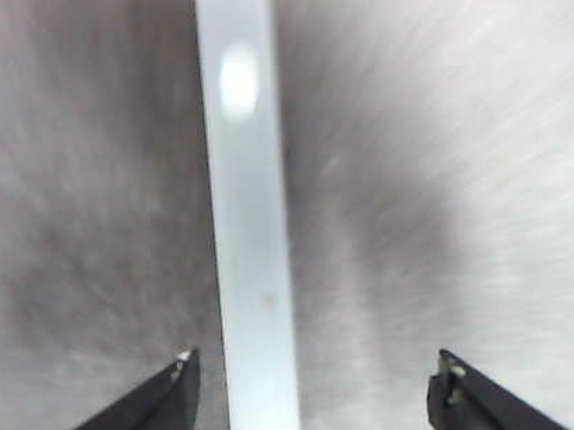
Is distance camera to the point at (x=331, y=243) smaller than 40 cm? yes
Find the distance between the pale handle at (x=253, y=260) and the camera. 17.1 cm
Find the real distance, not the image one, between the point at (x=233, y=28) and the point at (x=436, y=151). 7.4 cm
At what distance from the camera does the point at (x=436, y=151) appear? 20.4 cm
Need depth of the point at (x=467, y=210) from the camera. 20.2 cm
